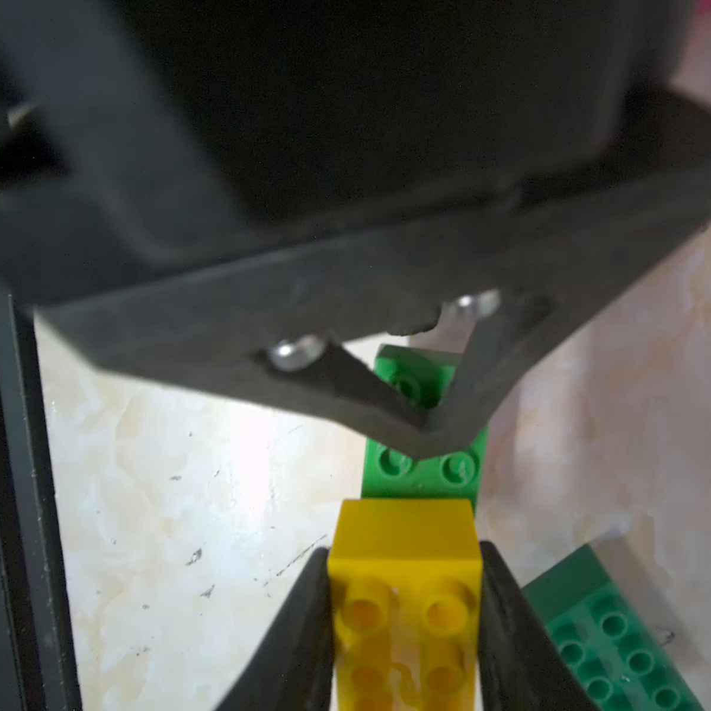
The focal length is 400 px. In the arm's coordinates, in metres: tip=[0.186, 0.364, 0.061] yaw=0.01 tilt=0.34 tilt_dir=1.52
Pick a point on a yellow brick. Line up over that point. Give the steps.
Yellow brick: pixel (406, 591)
Spot straight below the gripper: (411, 574)
Error right in the picture ≈ -0.002 m
Error up in the picture ≈ 0.004 m
Picture right, in the arm's axes = (cos(yaw), sin(yaw)) = (cos(0.01), sin(0.01)) = (1.000, 0.010)
Picture up, in the arm's axes = (-sin(yaw), cos(yaw)) = (-0.010, 1.000)
Move = error right × picture right + error up × picture up = -0.002 × (1.000, 0.010) + 0.004 × (-0.010, 1.000) = (-0.002, 0.004) m
Target = tip + move = (0.186, 0.364) + (-0.002, 0.004) = (0.184, 0.368) m
Distance to move = √((-0.002)² + 0.004²) = 0.004 m
Already lined up (within 0.02 m)? 0.004 < 0.02, so yes
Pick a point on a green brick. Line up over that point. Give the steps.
Green brick: pixel (424, 475)
Spot straight below the gripper: (411, 574)
Error right in the picture ≈ 0.003 m
Error up in the picture ≈ 0.020 m
Picture right, in the arm's axes = (cos(yaw), sin(yaw)) = (cos(0.01), sin(0.01)) = (1.000, 0.010)
Picture up, in the arm's axes = (-sin(yaw), cos(yaw)) = (-0.010, 1.000)
Move = error right × picture right + error up × picture up = 0.003 × (1.000, 0.010) + 0.020 × (-0.010, 1.000) = (0.003, 0.020) m
Target = tip + move = (0.186, 0.364) + (0.003, 0.020) = (0.189, 0.384) m
Distance to move = √(0.003² + 0.020²) = 0.02022 m
Already lined up (within 0.02 m)? 0.02022 ≥ 0.02, so no
